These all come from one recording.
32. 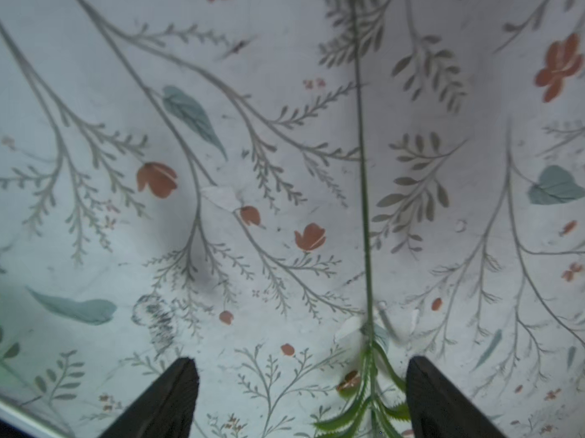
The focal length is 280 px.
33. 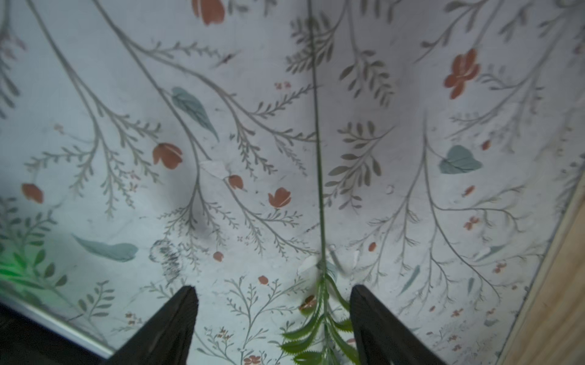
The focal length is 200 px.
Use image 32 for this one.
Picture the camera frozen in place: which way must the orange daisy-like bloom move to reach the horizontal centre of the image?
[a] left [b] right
a

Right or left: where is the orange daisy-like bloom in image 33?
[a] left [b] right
b

